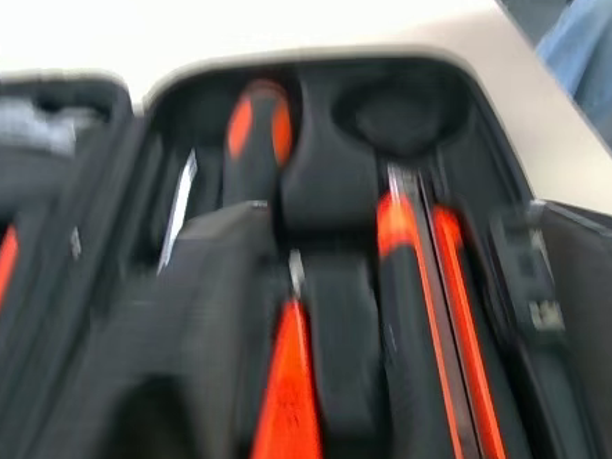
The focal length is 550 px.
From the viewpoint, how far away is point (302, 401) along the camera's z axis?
14.3cm

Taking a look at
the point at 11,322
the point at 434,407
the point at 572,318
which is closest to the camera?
the point at 572,318

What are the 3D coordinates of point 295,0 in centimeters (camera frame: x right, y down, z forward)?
(-0.7, -14.2, 33.1)

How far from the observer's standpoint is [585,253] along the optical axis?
77mm

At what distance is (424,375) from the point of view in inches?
5.40

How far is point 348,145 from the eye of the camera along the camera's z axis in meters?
0.20

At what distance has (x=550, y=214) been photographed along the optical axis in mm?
93

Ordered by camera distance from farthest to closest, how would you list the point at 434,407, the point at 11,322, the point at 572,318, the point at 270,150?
the point at 270,150 → the point at 11,322 → the point at 434,407 → the point at 572,318

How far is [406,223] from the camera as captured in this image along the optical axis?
0.17 m

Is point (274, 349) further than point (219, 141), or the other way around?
point (219, 141)

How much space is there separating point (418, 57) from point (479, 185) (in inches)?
3.04

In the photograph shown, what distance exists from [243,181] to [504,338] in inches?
4.00

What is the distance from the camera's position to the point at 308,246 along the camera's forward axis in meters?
0.19

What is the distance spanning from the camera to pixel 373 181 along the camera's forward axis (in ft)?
0.63

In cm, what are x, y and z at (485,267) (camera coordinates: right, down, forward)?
(5.3, 1.1, 16.0)

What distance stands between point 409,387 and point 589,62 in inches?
36.84

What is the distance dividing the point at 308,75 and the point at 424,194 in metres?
0.08

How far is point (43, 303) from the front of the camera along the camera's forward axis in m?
0.17

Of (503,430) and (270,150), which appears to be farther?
(270,150)

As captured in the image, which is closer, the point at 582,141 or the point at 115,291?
the point at 115,291

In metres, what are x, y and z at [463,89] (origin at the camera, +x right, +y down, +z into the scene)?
(0.064, -0.058, 0.216)

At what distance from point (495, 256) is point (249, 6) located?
246 mm

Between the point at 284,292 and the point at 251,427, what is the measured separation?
3.9 cm
